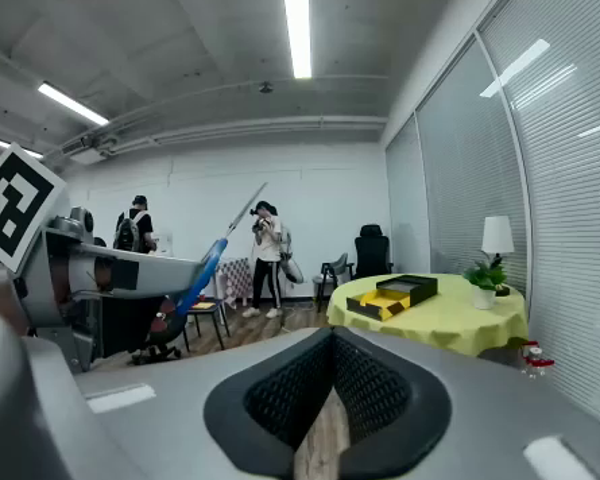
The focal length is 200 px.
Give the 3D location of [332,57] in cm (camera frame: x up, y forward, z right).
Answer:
(256.8, 220.6, 36.4)

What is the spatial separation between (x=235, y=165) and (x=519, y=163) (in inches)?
143.46

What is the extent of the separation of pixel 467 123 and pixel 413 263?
61.67 inches

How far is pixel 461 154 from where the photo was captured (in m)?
1.13

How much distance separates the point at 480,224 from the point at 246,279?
9.590ft

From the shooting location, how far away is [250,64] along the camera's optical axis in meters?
2.44

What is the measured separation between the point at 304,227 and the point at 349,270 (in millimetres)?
982

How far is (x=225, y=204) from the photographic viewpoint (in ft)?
11.04

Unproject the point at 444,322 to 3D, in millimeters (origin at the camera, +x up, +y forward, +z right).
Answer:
(-299, 572, 483)

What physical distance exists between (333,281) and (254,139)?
2704 mm

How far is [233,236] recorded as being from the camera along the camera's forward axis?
3.27 meters

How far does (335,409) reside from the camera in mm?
1090

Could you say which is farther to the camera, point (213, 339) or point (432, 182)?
point (213, 339)

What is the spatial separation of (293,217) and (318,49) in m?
2.52

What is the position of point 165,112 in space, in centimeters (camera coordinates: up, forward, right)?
(231.5, 317.1, -264.4)

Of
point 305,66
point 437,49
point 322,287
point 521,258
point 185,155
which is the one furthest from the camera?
point 185,155

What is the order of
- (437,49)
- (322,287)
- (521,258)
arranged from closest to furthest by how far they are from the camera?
(521,258), (437,49), (322,287)

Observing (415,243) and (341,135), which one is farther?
(341,135)

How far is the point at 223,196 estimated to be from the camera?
3.37 meters

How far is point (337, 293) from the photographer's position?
110.4 cm

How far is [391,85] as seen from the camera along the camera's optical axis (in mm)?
2187

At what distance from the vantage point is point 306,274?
3.23 meters

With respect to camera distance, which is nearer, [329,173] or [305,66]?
[305,66]
